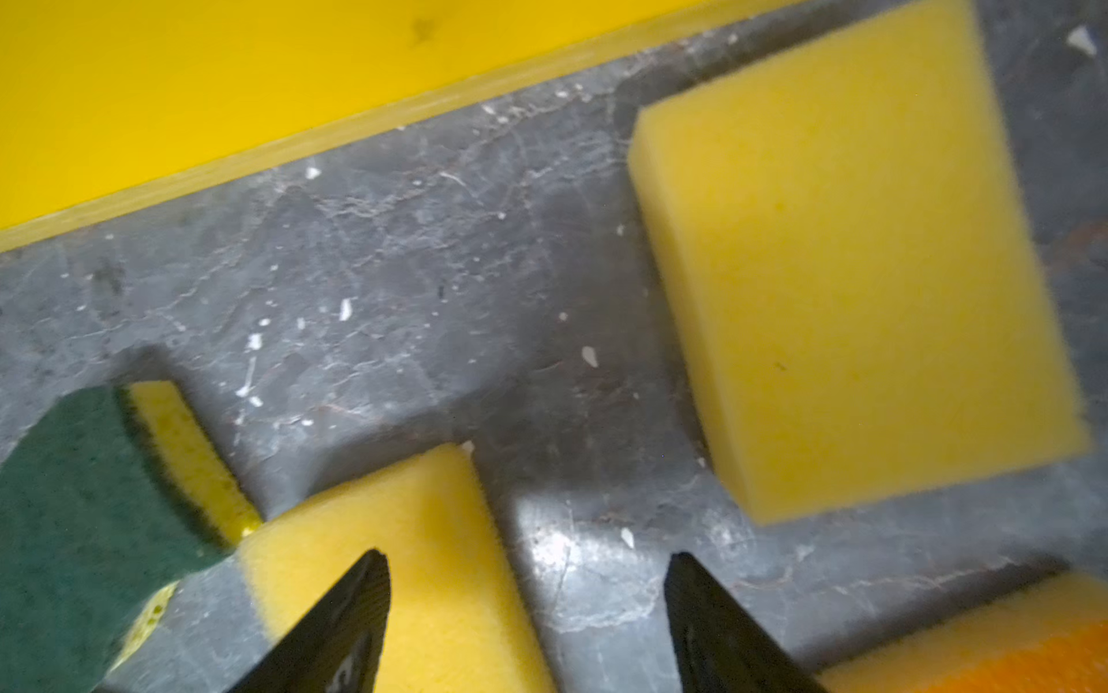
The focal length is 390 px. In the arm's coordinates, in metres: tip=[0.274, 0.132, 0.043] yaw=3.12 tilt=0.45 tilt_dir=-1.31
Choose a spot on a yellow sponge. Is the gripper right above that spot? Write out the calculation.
Yellow sponge: at (825, 179)
Going straight down, the gripper lands at: (550, 506)
Gap right in the image ≈ 0.069 m
Gap up in the image ≈ 0.090 m
Image right, in the arm's axes = (cos(yaw), sin(yaw)) = (cos(3.12), sin(3.12)) = (-1.000, 0.022)
Image up, in the arm's axes = (-sin(yaw), cos(yaw)) = (-0.022, -1.000)
Move = gap right × image right + gap up × image up = 0.069 × (-1.000, 0.022) + 0.090 × (-0.022, -1.000) = (-0.071, -0.088) m
Target = tip + move = (0.274, 0.132) + (-0.071, -0.088) = (0.203, 0.044) m
Distance to move = √((-0.071)² + (-0.088)²) = 0.113 m
Lined up (within 0.02 m)? 0.113 ≥ 0.02, so no
